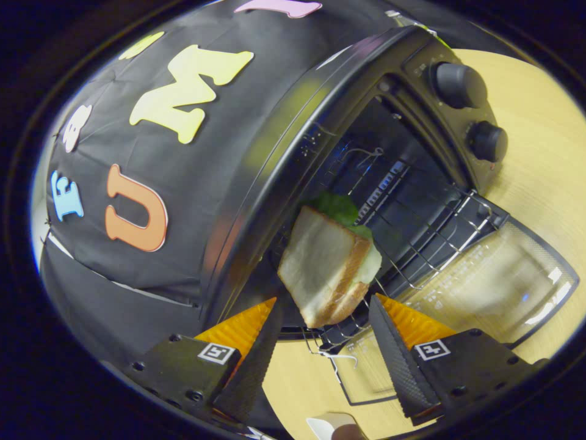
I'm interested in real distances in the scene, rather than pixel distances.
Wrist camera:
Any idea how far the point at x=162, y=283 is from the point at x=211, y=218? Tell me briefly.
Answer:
Approximately 43.1 cm.
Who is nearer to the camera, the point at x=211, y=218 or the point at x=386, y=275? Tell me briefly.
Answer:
Closer: the point at x=386, y=275
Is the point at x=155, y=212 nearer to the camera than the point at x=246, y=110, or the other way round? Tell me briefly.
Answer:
The point at x=246, y=110.
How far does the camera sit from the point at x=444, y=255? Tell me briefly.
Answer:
About 14.8 cm.
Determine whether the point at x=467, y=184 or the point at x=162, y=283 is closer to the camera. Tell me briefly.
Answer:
Looks like the point at x=467, y=184.
